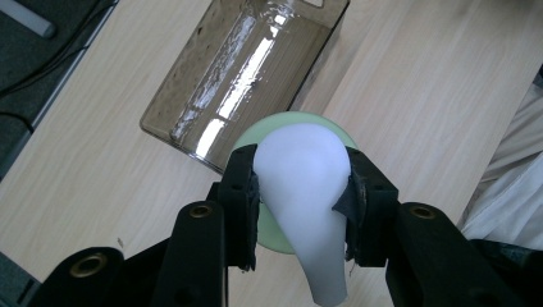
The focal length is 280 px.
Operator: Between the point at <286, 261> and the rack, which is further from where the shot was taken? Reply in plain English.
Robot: I don't see the rack anywhere in the frame.
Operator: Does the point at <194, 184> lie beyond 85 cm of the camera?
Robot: no
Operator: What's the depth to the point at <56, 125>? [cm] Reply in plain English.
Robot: Seen from the camera, the point at <56, 125> lies at a depth of 43.3 cm.
